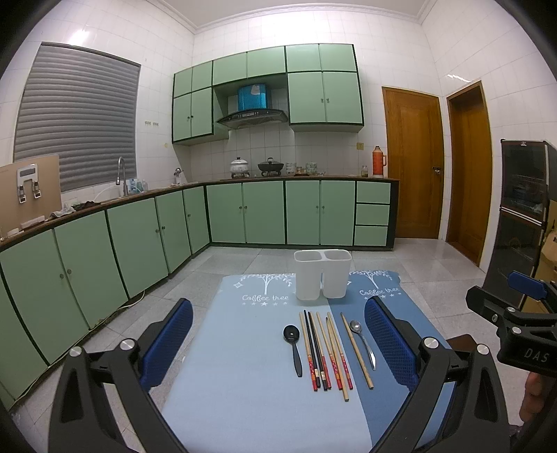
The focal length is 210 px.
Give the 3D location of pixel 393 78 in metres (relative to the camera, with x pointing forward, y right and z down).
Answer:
(1.935, 1.534, -2.095)

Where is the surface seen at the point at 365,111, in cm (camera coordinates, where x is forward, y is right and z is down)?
(219.6, 109.7, -157.8)

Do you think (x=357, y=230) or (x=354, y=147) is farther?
(x=354, y=147)

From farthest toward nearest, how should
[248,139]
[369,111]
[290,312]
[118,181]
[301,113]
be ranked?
1. [248,139]
2. [369,111]
3. [301,113]
4. [118,181]
5. [290,312]

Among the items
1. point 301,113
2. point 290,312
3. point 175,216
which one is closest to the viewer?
point 290,312

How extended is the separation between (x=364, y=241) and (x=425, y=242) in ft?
3.410

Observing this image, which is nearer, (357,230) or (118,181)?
(118,181)

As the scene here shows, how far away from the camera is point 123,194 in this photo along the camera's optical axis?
66.38 inches

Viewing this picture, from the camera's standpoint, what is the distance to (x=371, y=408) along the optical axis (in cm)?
23.8

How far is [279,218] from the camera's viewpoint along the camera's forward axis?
229.5 cm

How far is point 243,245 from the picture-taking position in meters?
2.496

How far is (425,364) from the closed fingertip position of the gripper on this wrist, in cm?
9.5

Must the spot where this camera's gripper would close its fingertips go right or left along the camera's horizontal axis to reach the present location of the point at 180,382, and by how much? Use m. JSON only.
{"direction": "left", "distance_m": 0.184}

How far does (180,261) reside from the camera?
1902 millimetres

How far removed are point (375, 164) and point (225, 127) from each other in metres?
1.910

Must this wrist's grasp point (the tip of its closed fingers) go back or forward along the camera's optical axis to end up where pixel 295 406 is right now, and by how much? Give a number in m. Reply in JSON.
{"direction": "forward", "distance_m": 0.136}

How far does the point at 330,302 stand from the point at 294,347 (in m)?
0.197

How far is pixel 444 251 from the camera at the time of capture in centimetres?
201.5

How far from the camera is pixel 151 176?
2.100 m

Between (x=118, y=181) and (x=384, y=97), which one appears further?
(x=384, y=97)

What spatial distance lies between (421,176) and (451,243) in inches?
39.82

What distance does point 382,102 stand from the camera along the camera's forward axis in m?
2.095

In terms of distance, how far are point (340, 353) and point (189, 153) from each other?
10.402ft

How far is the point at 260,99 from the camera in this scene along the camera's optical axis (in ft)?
7.056

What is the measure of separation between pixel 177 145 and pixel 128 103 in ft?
3.325

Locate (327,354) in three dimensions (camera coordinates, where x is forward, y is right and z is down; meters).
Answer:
(0.378, 0.100, 0.237)

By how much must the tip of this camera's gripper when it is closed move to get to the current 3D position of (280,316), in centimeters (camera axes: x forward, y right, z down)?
(37.9, 0.6, 16.5)
